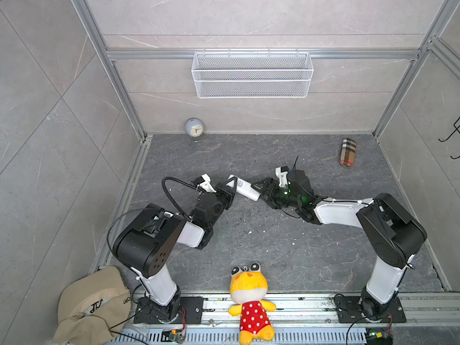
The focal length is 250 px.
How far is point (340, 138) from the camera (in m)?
1.212
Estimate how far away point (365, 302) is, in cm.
66.2
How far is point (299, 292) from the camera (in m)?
0.792
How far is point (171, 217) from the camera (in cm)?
55.5
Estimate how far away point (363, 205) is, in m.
0.552
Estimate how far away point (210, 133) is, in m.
1.238
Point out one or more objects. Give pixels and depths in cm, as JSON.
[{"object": "small round clock", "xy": [193, 126], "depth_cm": 115.7}, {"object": "white wire mesh basket", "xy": [287, 77], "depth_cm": 90.3}, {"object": "plaid cylindrical can", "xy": [348, 148], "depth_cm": 113.2}, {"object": "yellow frog plush toy", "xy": [248, 285], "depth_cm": 72.6}, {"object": "aluminium rail", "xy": [423, 310], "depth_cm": 76.5}]
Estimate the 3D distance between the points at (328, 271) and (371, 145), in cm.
66.2
